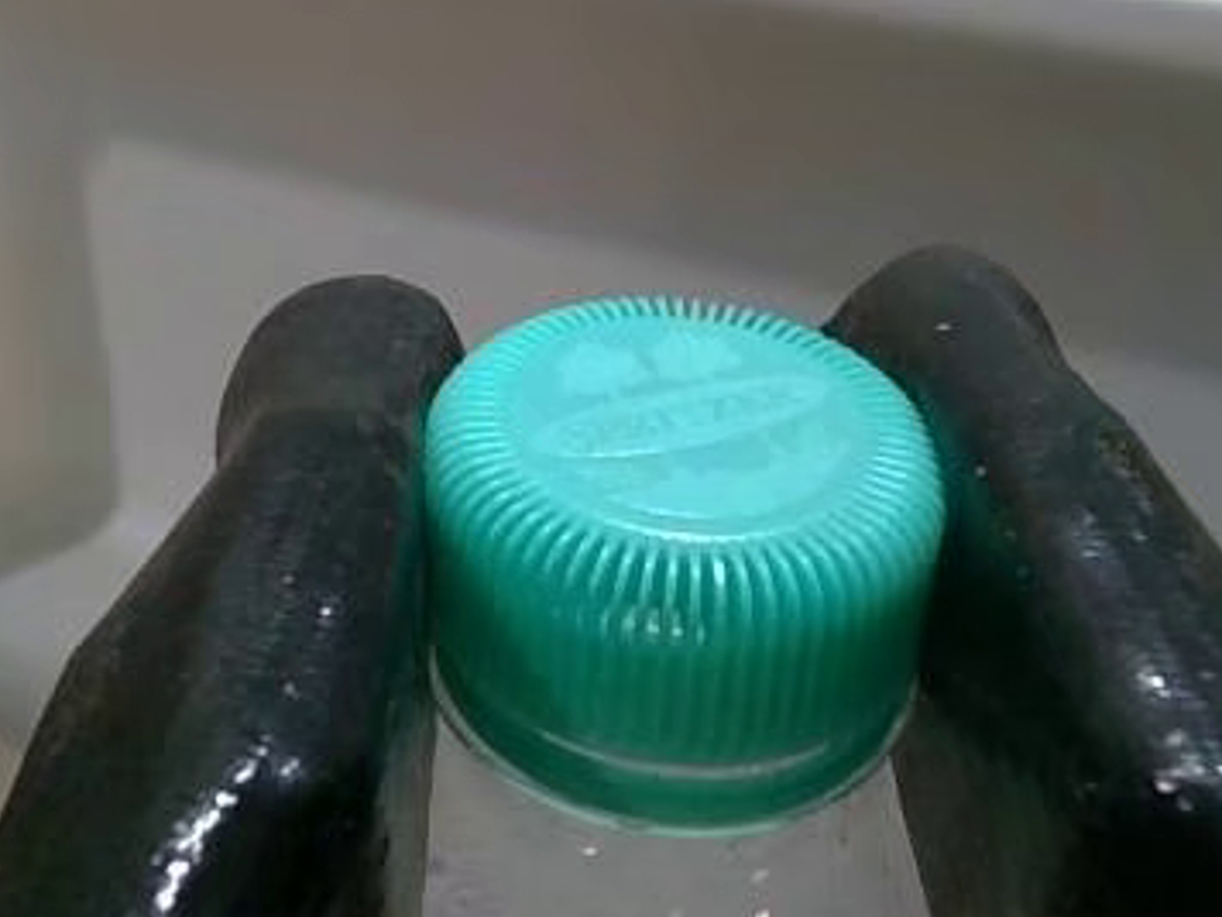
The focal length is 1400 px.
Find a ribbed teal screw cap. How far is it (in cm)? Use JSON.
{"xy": [681, 496], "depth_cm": 7.2}
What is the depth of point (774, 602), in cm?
6.8
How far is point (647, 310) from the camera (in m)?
0.09
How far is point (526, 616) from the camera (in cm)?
7.0
